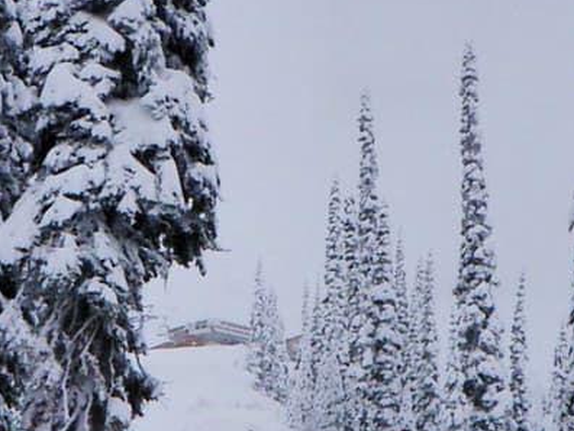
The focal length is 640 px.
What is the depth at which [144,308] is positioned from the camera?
10.8 meters

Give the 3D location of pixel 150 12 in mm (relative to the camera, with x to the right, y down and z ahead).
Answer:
(-2201, -3235, 10557)

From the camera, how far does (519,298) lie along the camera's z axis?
50768 mm

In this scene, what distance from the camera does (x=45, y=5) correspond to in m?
10.6

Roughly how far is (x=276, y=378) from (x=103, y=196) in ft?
230

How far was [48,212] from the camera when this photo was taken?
375 inches

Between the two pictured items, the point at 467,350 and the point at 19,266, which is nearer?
the point at 19,266

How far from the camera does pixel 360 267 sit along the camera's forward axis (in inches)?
1478

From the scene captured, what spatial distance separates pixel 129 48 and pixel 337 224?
134ft

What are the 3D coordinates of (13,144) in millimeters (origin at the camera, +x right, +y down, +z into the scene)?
(-5996, -1546, 14158)

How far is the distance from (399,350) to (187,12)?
2885 centimetres

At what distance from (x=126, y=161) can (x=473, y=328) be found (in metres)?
25.8

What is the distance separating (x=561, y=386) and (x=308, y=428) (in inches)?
651

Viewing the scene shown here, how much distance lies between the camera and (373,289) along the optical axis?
1458 inches

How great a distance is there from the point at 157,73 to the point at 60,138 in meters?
1.93

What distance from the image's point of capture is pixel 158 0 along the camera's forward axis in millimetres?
11542

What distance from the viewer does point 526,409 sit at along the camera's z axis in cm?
4560

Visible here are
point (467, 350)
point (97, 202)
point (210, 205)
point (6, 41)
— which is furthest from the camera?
point (467, 350)

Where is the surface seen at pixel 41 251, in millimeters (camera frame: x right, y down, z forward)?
(-3695, 548, 9592)

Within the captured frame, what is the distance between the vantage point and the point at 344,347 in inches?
1713

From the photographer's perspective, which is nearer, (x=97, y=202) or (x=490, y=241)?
(x=97, y=202)

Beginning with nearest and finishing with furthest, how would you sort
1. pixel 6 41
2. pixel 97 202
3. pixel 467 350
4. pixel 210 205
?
pixel 97 202 < pixel 210 205 < pixel 6 41 < pixel 467 350

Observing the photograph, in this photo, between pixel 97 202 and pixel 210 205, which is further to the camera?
pixel 210 205
